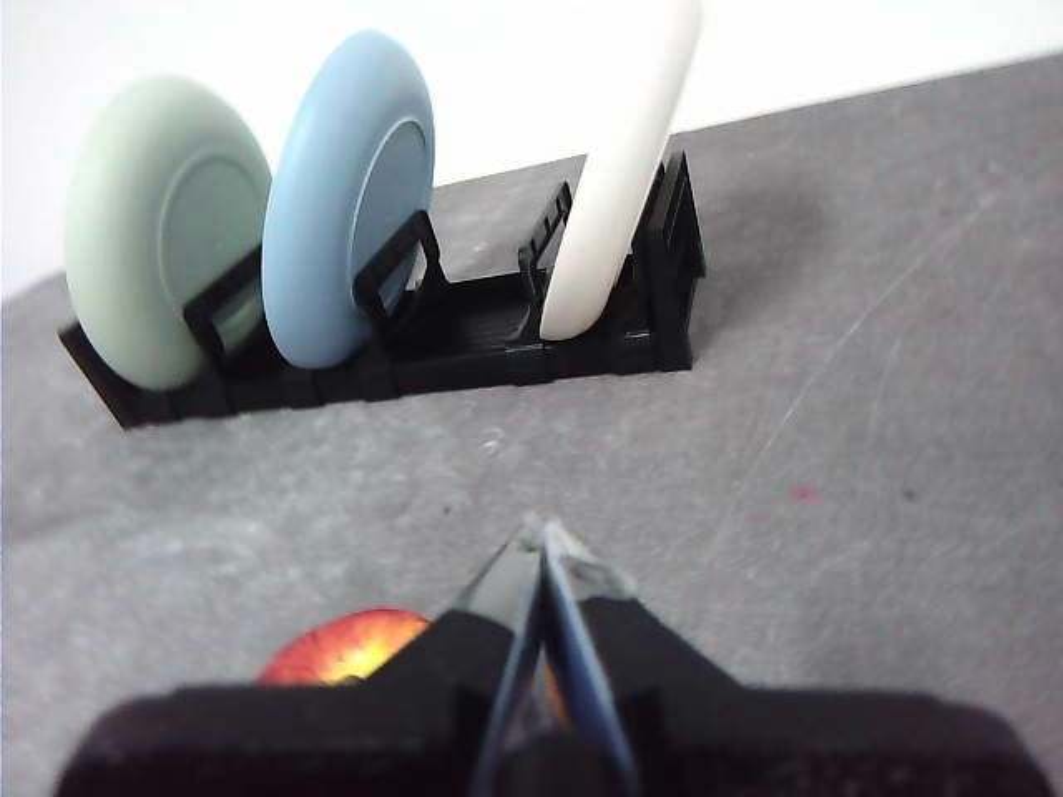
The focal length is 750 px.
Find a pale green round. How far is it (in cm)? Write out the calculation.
Position in the image: (171, 175)
Edge pixels: (99, 353), (216, 96)
Size in pixels = √((216 - 99)² + (353 - 96)²) = 282 px
True size ≈ 17.0 cm
Depth = focal length × true size / size in pixels = 750 × 17.0 / 282 = 45.2 cm
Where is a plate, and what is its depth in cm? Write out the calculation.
Position in the image: (352, 181)
Edge pixels: (293, 364), (400, 46)
Size in pixels = √((400 - 293)² + (364 - 46)²) = 336 px
True size ≈ 18.6 cm
Depth = focal length × true size / size in pixels = 750 × 18.6 / 336 = 41.5 cm
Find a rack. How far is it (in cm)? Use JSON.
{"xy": [455, 336], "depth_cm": 49.6}
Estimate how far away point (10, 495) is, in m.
0.500
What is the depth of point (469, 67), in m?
0.747
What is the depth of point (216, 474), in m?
0.445
